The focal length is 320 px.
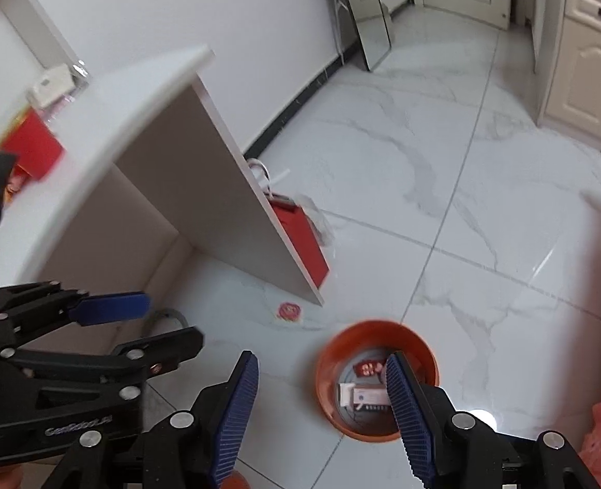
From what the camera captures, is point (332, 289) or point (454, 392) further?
point (332, 289)

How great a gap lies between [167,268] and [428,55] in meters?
1.713

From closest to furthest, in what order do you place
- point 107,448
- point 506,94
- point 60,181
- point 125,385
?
point 107,448, point 125,385, point 60,181, point 506,94

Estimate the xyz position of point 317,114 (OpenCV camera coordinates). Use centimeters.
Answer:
(7.2, -59.1, 136.6)

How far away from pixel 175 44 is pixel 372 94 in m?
0.913

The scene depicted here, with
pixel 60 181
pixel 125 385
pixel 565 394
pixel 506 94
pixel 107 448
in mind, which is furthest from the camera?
pixel 506 94

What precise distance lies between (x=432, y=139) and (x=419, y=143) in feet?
0.194

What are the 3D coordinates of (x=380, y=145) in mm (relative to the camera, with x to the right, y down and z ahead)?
(300, -381, 1152)

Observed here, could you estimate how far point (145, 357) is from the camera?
0.124 m

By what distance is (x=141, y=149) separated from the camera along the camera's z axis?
1.825 feet

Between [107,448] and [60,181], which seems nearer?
[107,448]

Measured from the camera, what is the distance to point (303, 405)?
741mm

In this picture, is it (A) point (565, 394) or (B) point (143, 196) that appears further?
(B) point (143, 196)

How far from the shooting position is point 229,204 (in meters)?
0.581

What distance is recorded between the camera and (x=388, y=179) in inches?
41.57

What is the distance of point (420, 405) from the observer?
8.0cm

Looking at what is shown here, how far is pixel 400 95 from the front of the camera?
1.306 m

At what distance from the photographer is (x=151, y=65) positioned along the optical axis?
32.4 centimetres

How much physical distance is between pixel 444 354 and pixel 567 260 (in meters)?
0.510

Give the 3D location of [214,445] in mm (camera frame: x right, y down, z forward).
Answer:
(-23, 51, 69)

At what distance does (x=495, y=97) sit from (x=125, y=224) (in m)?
1.590

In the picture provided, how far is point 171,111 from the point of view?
38.5cm

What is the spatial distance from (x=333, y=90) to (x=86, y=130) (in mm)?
1386
